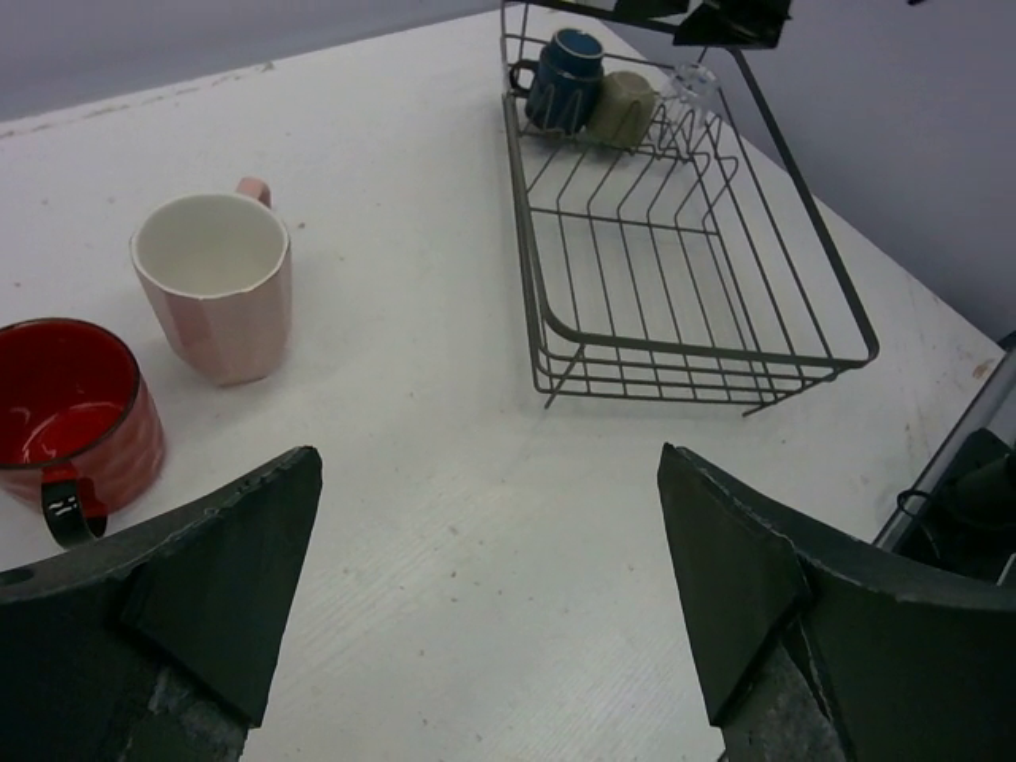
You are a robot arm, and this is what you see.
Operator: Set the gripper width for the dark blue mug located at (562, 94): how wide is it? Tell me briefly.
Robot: Looks like 0.091 metres.
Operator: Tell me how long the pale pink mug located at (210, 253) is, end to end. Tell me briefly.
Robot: Approximately 0.119 metres.
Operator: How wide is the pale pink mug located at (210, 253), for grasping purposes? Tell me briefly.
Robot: Looks like 0.076 metres.
